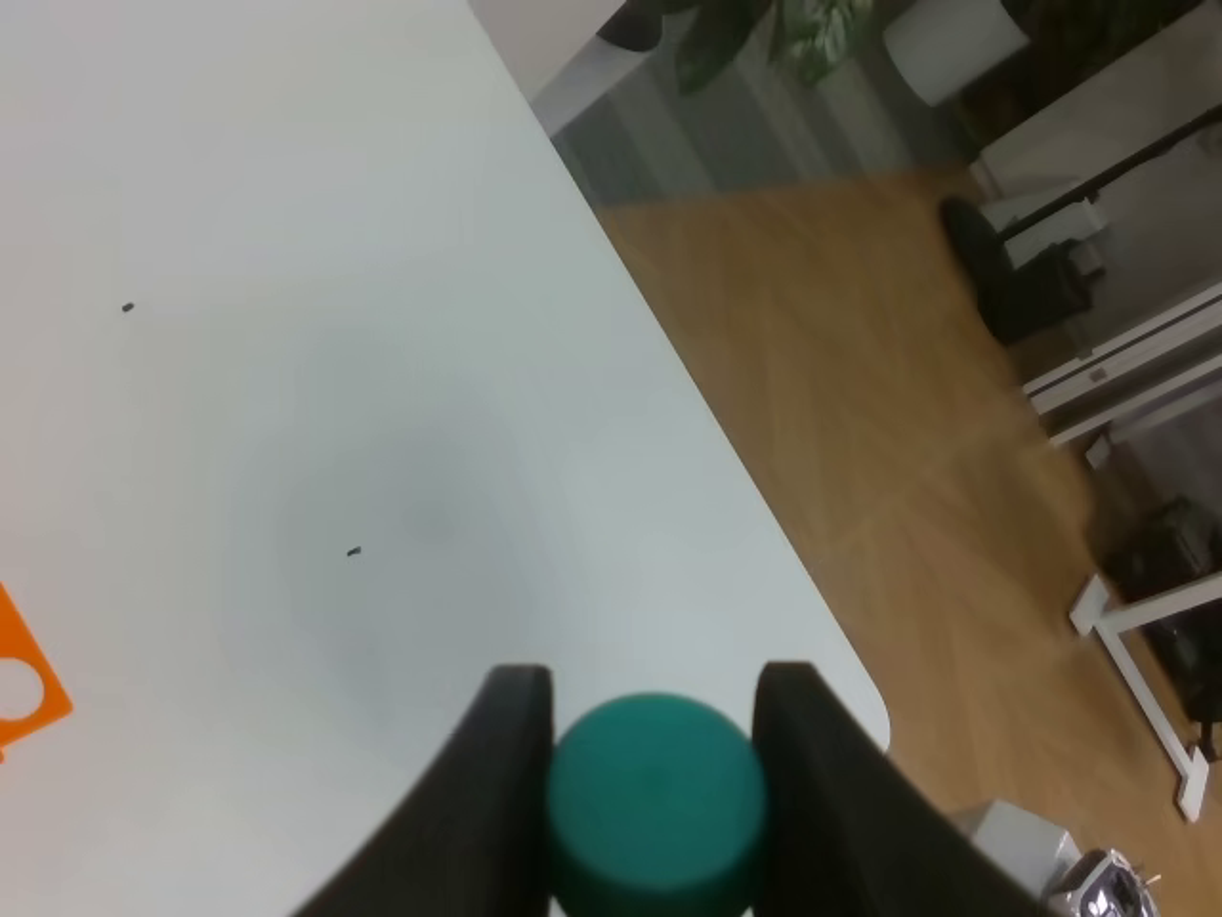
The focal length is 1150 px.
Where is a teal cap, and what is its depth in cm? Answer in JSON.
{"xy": [653, 805], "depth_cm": 10.3}
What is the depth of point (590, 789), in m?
0.104
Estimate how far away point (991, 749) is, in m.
2.613
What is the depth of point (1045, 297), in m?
3.810
